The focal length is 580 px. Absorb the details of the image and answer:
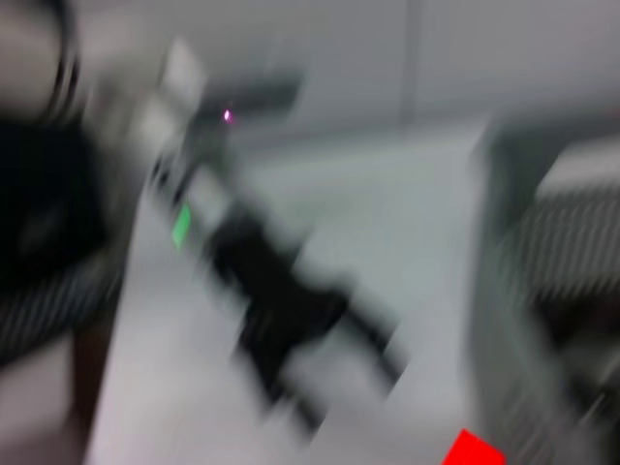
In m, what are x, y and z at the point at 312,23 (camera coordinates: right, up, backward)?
(-0.004, 0.263, -0.736)

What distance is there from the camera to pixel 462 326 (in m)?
0.511

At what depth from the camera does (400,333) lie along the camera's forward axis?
1.684ft

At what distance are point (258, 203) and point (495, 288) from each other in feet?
1.017

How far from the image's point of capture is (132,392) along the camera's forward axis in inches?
19.52

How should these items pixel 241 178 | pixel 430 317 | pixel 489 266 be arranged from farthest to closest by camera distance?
pixel 241 178
pixel 430 317
pixel 489 266

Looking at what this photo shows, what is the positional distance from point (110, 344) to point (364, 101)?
470 mm

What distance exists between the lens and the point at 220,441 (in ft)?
1.500

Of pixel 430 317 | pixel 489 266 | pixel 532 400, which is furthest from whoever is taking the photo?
pixel 430 317

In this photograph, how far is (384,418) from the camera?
457 mm

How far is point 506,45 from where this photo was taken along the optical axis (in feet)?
2.522

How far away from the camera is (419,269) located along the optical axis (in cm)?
56.5

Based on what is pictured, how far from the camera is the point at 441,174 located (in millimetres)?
664

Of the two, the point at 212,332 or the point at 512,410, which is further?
the point at 212,332

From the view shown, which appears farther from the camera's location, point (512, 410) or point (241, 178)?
point (241, 178)

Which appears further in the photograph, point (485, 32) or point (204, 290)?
point (485, 32)

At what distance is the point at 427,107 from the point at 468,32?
0.344 feet

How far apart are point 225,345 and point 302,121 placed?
361mm

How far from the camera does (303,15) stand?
0.728m

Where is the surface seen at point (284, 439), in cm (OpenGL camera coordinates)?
(-2.4, -15.7, -45.3)

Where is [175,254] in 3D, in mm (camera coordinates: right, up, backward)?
(-146, -21, -616)

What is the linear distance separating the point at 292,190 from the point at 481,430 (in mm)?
340

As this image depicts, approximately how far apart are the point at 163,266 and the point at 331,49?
36.1 cm
